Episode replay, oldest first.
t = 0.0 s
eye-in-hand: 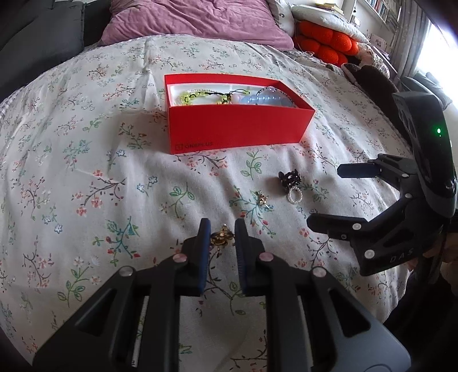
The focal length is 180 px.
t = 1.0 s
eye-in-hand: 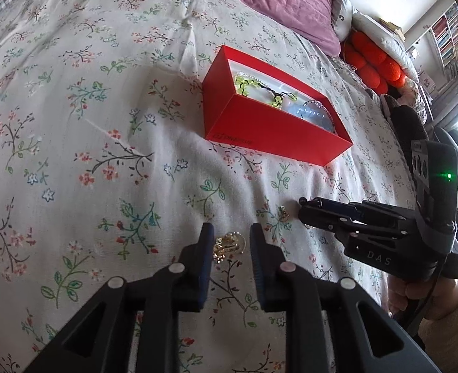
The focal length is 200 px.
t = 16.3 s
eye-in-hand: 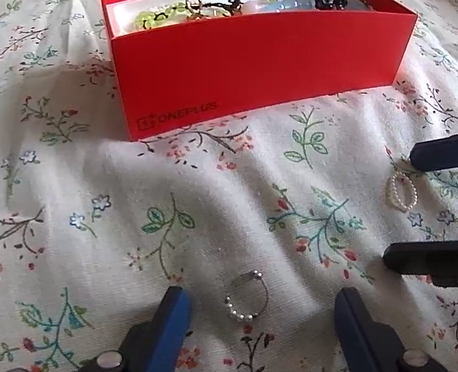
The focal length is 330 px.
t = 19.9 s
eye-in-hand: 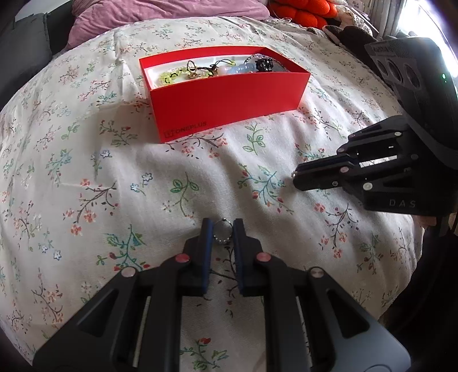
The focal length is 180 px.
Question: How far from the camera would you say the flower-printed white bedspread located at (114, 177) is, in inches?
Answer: 5.0 inches.

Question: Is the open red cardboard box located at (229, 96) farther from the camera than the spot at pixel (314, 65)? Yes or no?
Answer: No.

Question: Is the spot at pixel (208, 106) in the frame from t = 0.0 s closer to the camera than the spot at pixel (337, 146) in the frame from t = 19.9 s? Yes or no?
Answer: Yes.

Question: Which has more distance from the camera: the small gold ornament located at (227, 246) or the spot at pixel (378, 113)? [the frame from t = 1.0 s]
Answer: The spot at pixel (378, 113).

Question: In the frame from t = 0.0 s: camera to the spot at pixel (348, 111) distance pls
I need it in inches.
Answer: 13.7 inches.

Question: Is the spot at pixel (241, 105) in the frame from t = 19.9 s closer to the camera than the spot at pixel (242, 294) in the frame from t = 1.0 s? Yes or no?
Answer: No.

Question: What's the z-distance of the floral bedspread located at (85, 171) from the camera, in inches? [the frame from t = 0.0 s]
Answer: 5.6 inches.

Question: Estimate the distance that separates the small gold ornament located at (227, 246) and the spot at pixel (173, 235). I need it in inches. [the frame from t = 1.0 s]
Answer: 1.6 inches.

